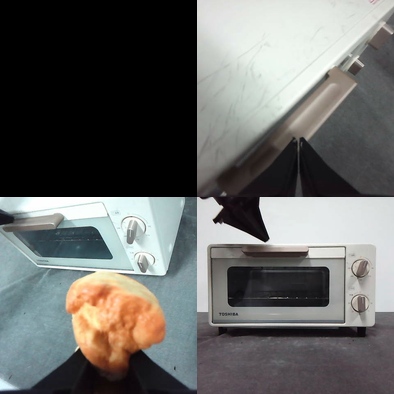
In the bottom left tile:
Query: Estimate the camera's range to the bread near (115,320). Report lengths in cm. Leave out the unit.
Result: 7.9
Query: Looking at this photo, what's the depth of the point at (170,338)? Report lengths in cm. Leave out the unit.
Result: 31.7
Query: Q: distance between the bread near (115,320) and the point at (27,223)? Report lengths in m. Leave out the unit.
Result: 0.312
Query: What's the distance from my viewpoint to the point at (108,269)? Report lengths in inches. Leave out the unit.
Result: 16.2
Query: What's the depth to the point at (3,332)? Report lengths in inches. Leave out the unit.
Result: 19.6
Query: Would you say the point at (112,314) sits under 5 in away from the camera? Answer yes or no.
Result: yes
